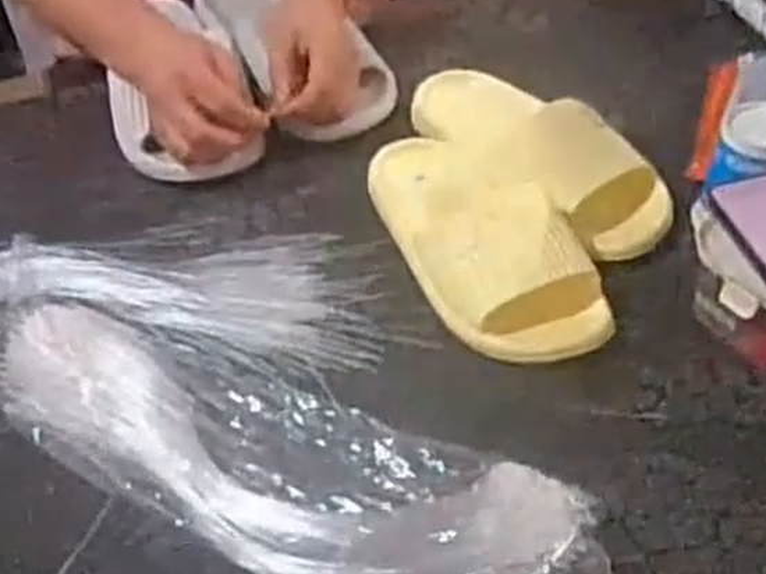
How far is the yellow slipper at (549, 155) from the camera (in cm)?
82.6
